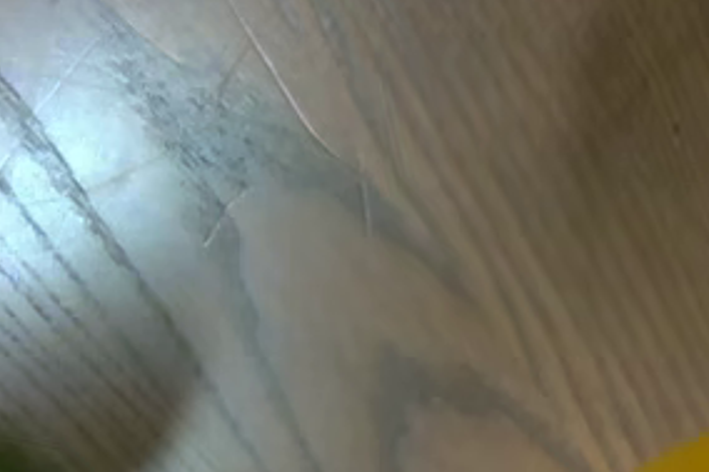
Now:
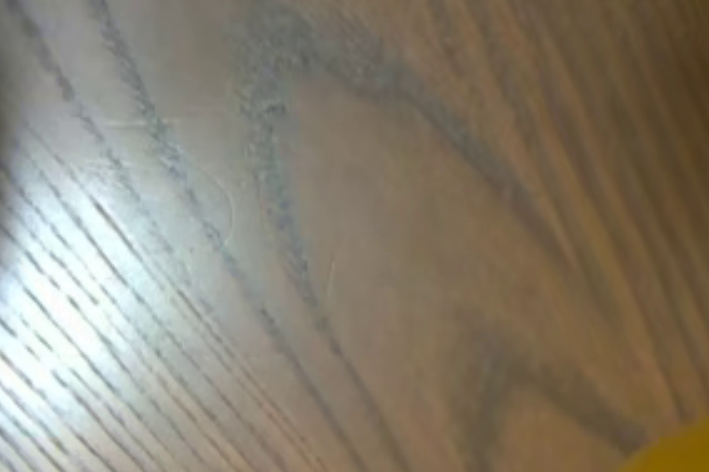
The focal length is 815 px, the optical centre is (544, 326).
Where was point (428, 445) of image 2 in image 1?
out of view
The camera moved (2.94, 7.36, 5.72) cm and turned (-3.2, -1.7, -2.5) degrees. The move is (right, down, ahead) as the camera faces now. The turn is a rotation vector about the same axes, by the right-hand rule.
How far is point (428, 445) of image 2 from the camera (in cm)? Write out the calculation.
In image 1: out of view, so can't triangulate
Depth ≈ 25.7 cm
